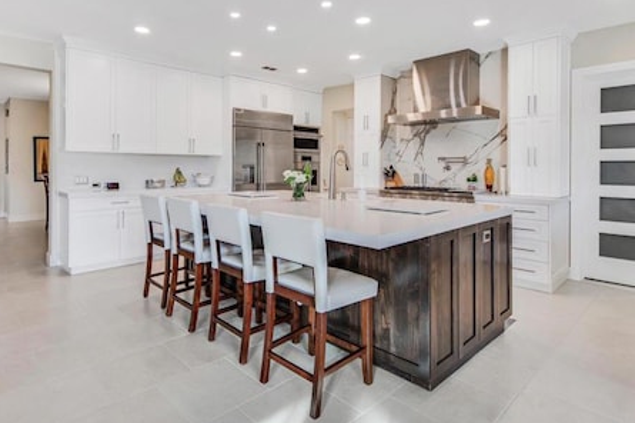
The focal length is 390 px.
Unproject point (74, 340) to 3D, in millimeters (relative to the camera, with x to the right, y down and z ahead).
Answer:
(-1717, 908, 2629)

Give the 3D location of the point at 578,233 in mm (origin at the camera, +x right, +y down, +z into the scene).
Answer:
(2768, 212, 4625)

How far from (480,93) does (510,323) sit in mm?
2959

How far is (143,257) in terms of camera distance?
4.79m

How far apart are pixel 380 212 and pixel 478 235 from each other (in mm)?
633

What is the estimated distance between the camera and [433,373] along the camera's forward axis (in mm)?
2310

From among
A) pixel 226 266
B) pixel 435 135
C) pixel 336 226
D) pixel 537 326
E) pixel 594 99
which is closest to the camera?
pixel 336 226

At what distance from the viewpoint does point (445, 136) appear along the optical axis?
18.0 feet

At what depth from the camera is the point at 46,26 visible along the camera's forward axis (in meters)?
3.61

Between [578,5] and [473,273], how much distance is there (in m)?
2.77

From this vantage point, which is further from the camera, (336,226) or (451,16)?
(451,16)

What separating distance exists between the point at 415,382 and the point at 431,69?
3.98 metres

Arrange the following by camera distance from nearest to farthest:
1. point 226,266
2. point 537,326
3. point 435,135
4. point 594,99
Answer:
point 226,266, point 537,326, point 594,99, point 435,135

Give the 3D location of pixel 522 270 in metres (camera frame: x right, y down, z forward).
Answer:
(2.04, 0.58, 4.31)

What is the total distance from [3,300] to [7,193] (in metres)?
6.31

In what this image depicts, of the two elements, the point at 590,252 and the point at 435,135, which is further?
the point at 435,135

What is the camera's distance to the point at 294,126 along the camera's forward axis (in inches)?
258

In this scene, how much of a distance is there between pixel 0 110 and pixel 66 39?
6567 mm

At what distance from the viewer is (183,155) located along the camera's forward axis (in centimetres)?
546

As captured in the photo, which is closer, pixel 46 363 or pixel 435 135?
pixel 46 363

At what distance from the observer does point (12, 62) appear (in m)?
3.89

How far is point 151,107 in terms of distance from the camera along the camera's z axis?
4.88 meters

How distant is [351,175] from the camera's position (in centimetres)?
670
